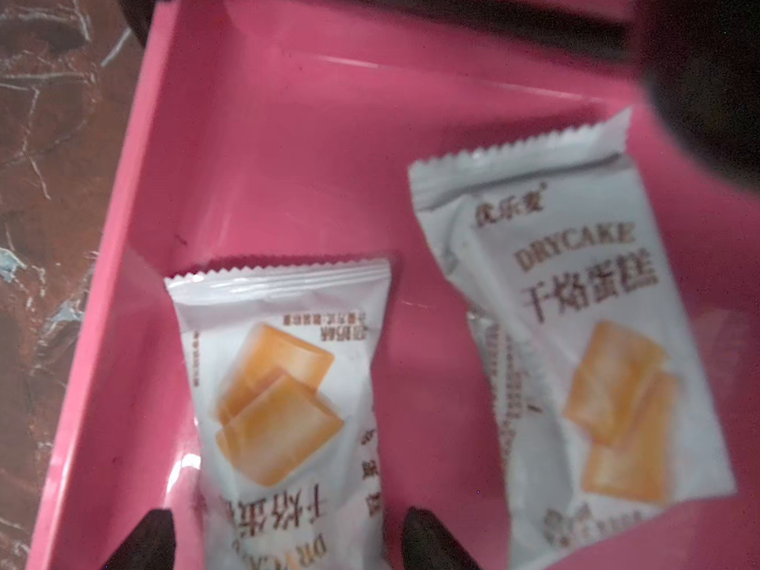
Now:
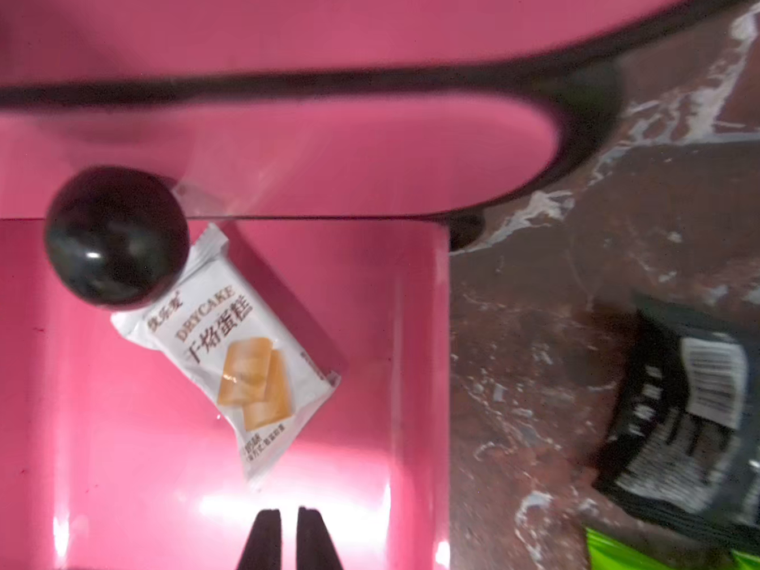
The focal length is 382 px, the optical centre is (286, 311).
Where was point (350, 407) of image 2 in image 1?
[684, 512]
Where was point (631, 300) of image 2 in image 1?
out of view
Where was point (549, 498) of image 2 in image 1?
out of view
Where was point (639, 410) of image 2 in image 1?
out of view
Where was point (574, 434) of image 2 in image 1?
out of view
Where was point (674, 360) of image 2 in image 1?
out of view
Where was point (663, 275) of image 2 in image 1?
out of view
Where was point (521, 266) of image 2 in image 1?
out of view
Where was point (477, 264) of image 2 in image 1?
out of view
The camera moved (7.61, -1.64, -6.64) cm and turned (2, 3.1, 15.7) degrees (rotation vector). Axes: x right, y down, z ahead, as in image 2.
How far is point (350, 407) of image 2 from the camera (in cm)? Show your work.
Same point in image 1: (684, 512)
Lens distortion: small, but non-square pixels can throw off triangulation
Estimated depth ≈ 16.6 cm
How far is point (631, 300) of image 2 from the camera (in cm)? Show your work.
Same point in image 1: out of view, so can't triangulate
Estimated depth ≈ 15.9 cm
